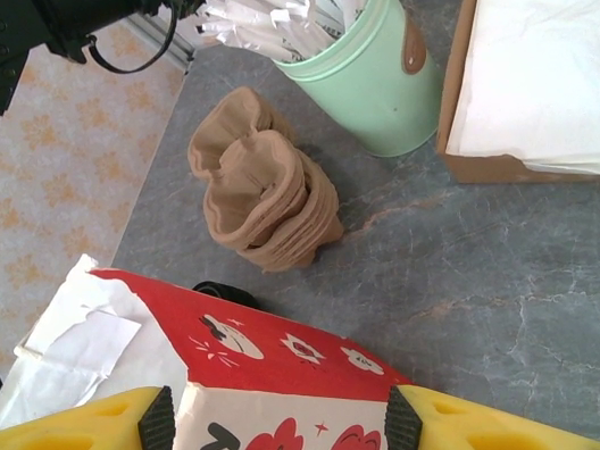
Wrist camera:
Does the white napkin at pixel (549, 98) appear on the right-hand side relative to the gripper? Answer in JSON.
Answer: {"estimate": true}
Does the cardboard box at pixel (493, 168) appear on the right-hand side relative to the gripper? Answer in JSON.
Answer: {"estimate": true}
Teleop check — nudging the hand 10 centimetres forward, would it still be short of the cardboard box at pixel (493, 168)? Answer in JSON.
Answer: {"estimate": true}
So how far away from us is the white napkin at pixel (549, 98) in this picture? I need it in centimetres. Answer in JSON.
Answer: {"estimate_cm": 32.5}
